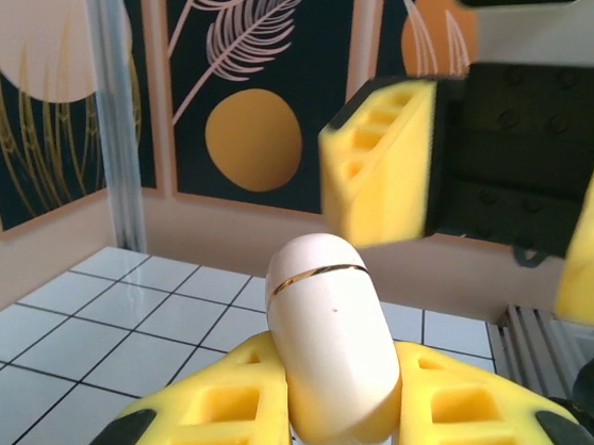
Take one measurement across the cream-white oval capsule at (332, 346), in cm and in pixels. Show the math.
Actual size ≈ 2.0 cm
Edges: (282, 359), (390, 333)
Apparent size = √((390 - 282)² + (359 - 333)²) = 111 px
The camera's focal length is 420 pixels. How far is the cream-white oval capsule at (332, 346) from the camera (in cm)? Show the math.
Distance from the camera = focal length · actual size / apparent size = 420 · 2.0 / 111 = 7.6 cm
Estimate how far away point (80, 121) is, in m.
0.694
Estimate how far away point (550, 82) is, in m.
0.138
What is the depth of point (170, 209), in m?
0.816
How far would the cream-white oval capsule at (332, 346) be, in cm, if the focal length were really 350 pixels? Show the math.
Distance from the camera = focal length · actual size / apparent size = 350 · 2.0 / 111 = 6.3 cm
